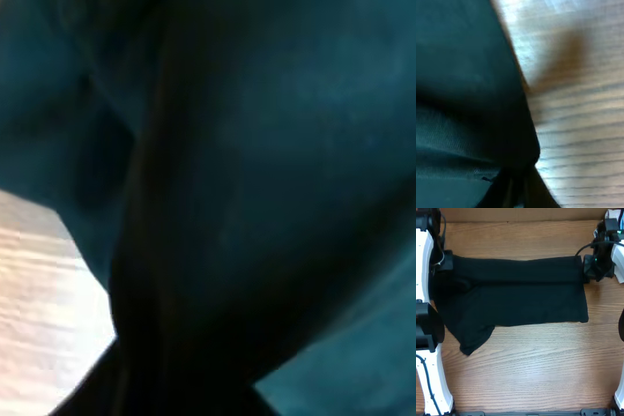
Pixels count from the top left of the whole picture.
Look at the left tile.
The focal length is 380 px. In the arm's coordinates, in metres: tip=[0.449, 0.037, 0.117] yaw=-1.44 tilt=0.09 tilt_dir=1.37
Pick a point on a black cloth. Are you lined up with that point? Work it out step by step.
Black cloth: at (283, 174)
Where the gripper would land: (187, 186)
Error right in the picture ≈ 0.050 m
Error up in the picture ≈ 0.006 m
Picture right, in the arm's axes = (cos(yaw), sin(yaw)) = (cos(-1.44), sin(-1.44)) = (0.130, -0.991)
Picture up, in the arm's axes = (-sin(yaw), cos(yaw)) = (0.991, 0.130)
Move = error right · picture right + error up · picture up = 0.050 · (0.130, -0.991) + 0.006 · (0.991, 0.130) = (0.012, -0.049) m
New position = tip + move = (0.449, 0.037) + (0.012, -0.049) = (0.461, -0.012) m
Length of the move = √(0.012² + (-0.049)²) = 0.050 m
Lined up (within 0.02 m)? 0.050 ≥ 0.02, so no
